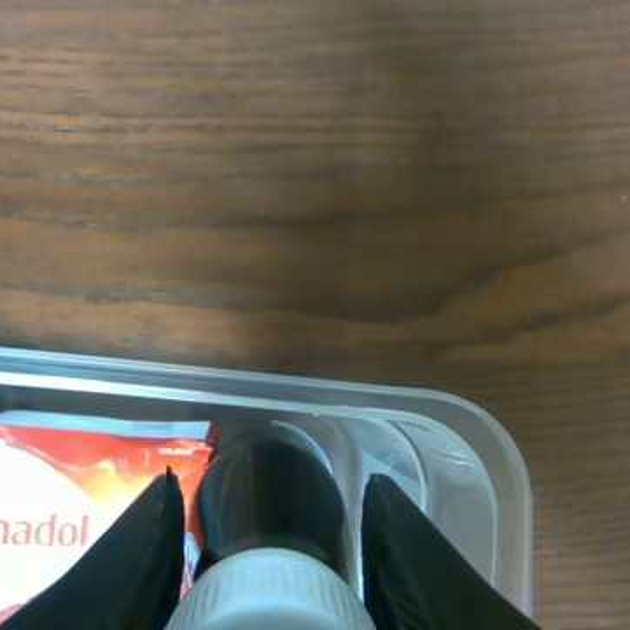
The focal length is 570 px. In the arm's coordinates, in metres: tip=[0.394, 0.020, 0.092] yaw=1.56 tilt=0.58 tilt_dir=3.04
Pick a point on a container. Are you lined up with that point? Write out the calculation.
Container: at (412, 434)
Spot straight below the gripper: (255, 457)
Gap right in the image ~ 0.053 m
Gap up in the image ~ 0.008 m
Image right, in the arm's axes = (cos(yaw), sin(yaw)) = (cos(1.56), sin(1.56)) = (0.011, 1.000)
Image up, in the arm's axes = (-sin(yaw), cos(yaw)) = (-1.000, 0.011)
Move = gap right * image right + gap up * image up = 0.053 * (0.011, 1.000) + 0.008 * (-1.000, 0.011) = (-0.007, 0.053) m
Target = tip + move = (0.394, 0.020) + (-0.007, 0.053) = (0.387, 0.073) m
Length of the move = sqrt((-0.007)**2 + 0.053**2) = 0.053 m
Lined up (within 0.02 m)? 0.053 >= 0.02, so no
